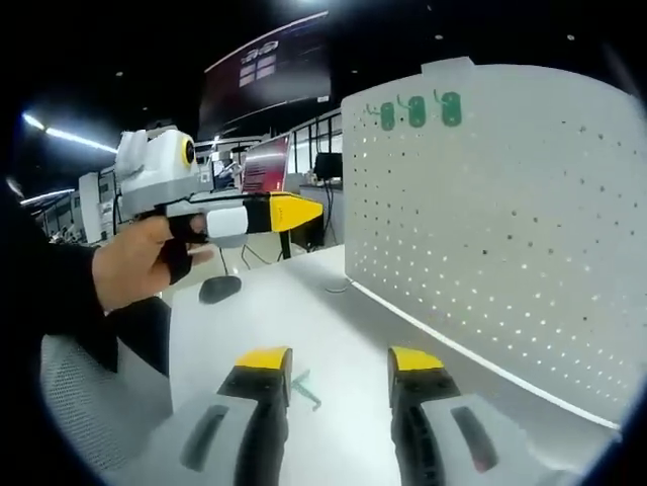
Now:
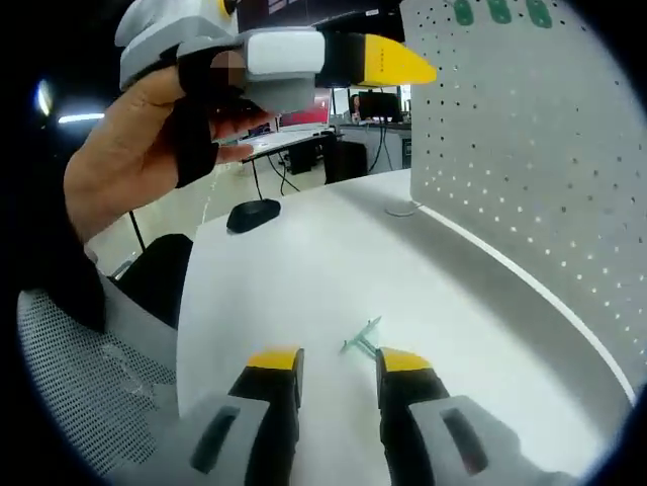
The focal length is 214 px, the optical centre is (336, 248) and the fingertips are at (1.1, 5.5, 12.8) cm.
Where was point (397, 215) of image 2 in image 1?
[333, 291]
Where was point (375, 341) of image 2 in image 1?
[308, 387]
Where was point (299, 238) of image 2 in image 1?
[256, 309]
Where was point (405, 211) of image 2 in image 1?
[340, 287]
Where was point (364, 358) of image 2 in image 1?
[301, 397]
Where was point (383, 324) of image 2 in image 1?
[313, 375]
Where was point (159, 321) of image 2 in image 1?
[153, 368]
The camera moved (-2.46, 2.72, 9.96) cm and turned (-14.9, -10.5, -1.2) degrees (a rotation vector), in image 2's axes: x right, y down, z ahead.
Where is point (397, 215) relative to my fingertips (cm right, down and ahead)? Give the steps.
Same point in image 1: (333, 291)
Lens distortion: too large to triangulate
Estimated depth ≈ 32.6 cm
Right of the camera ≈ 9.7 cm
Down from the camera ≈ -5.3 cm
From the fingertips = (right, down, depth) − fingertips = (9.7, -5.3, 32.6) − (1.1, 5.5, 12.8) = (8.6, -10.8, 19.8) cm
Between the fingers? no
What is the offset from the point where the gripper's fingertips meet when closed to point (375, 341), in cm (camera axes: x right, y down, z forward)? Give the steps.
Same point in image 1: (308, 387)
Lens distortion: too large to triangulate
Estimated depth ≈ 16.1 cm
Right of the camera ≈ 3.2 cm
Down from the camera ≈ 7.6 cm
From the fingertips = (right, down, depth) − fingertips = (3.2, 7.6, 16.1) − (1.1, 5.5, 12.8) = (2.1, 2.1, 3.3) cm
Between the fingers? no
